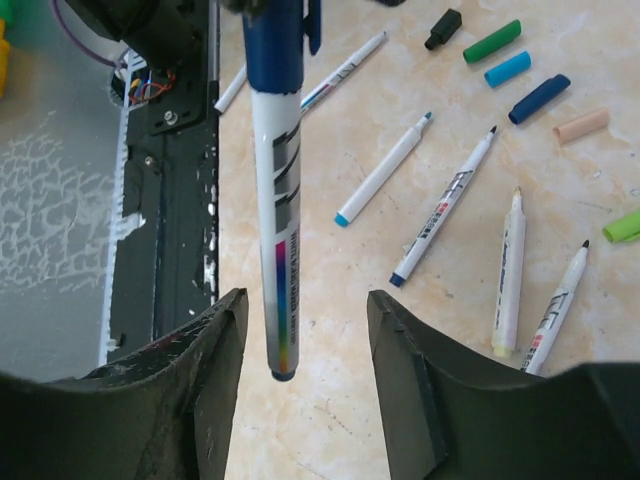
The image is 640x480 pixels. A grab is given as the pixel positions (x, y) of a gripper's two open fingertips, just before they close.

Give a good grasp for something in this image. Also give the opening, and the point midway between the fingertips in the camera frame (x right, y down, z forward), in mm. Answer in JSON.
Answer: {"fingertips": [[426, 197], [466, 217]], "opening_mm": 32, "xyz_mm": [90, -26, 280]}

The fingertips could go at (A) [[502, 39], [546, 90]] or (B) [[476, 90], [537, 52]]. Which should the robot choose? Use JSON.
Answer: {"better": "B", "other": "blocked"}

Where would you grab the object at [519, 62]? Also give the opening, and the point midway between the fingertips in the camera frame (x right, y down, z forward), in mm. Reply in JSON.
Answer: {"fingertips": [[476, 84], [538, 59]], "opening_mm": 45, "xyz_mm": [140, -128, 290]}

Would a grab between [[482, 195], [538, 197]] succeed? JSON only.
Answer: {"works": false, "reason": "off_balance"}

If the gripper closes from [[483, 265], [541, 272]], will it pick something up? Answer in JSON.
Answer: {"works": true}

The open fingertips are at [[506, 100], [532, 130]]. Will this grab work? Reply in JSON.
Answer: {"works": true}

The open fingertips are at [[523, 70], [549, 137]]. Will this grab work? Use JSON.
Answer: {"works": false, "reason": "slips"}

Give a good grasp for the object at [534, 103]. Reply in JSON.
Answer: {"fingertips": [[519, 88], [554, 118]]}

